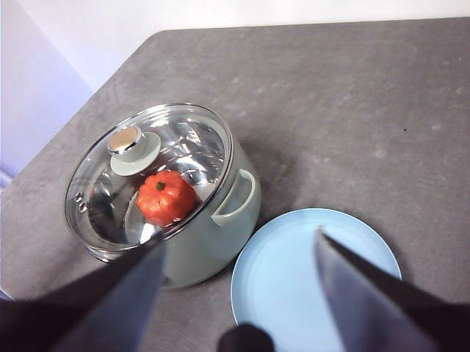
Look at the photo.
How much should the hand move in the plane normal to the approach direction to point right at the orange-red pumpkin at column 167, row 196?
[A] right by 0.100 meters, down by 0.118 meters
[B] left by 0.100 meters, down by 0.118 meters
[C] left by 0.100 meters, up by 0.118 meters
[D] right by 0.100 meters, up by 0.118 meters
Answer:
[B] left by 0.100 meters, down by 0.118 meters
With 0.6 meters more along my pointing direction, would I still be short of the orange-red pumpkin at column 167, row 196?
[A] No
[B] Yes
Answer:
[A] No
